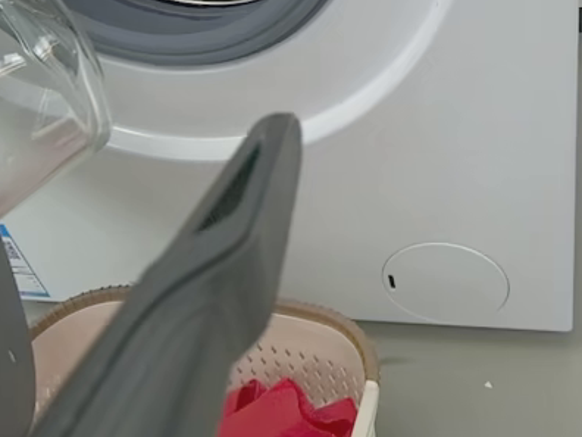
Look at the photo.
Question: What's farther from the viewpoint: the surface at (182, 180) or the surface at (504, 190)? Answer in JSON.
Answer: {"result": "surface at (182, 180)"}

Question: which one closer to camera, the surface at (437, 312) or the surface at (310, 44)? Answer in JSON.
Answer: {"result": "surface at (310, 44)"}

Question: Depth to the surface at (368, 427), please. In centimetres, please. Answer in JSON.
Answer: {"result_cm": 48.9}

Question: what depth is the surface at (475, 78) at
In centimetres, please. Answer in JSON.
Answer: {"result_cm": 48.7}

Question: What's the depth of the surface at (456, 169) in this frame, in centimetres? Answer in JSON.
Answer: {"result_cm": 55.2}

